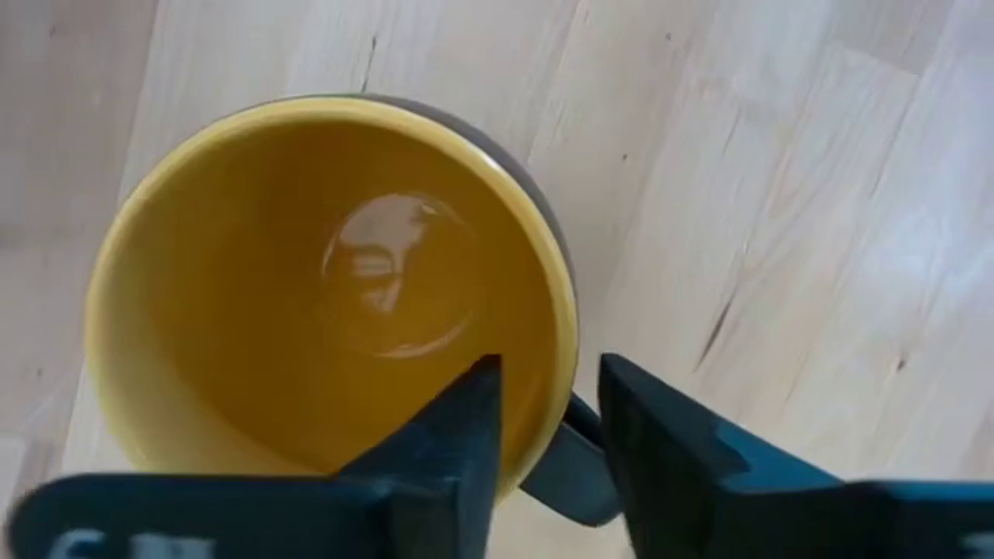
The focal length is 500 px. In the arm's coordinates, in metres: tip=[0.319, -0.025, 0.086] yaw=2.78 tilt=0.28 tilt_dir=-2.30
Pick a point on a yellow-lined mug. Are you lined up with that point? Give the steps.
Yellow-lined mug: at (333, 258)
Spot straight below the gripper: (547, 372)
Error right in the image ≈ -0.057 m
Error up in the image ≈ 0.023 m
Image right, in the arm's axes = (cos(yaw), sin(yaw)) = (cos(2.78), sin(2.78)) = (-0.935, 0.354)
Image up, in the arm's axes = (-sin(yaw), cos(yaw)) = (-0.354, -0.935)
Move = error right × image right + error up × image up = -0.057 × (-0.935, 0.354) + 0.023 × (-0.354, -0.935) = (0.045, -0.042) m
Target = tip + move = (0.319, -0.025) + (0.045, -0.042) = (0.364, -0.067) m
Distance to move = √(0.045² + (-0.042)²) = 0.062 m
Lined up (within 0.02 m)? 0.062 ≥ 0.02, so no
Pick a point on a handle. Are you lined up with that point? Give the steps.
Handle: at (567, 482)
Spot straight below the gripper: (547, 372)
Error right in the image ≈ 0.006 m
Error up in the image ≈ -0.030 m
Image right, in the arm's axes = (cos(yaw), sin(yaw)) = (cos(2.78), sin(2.78)) = (-0.935, 0.354)
Image up, in the arm's axes = (-sin(yaw), cos(yaw)) = (-0.354, -0.935)
Move = error right × image right + error up × image up = 0.006 × (-0.935, 0.354) + (-0.030) × (-0.354, -0.935) = (0.005, 0.030) m
Target = tip + move = (0.319, -0.025) + (0.005, 0.030) = (0.324, 0.005) m
Distance to move = √(0.005² + 0.030²) = 0.030 m
Lined up (within 0.02 m)? 0.030 ≥ 0.02, so no
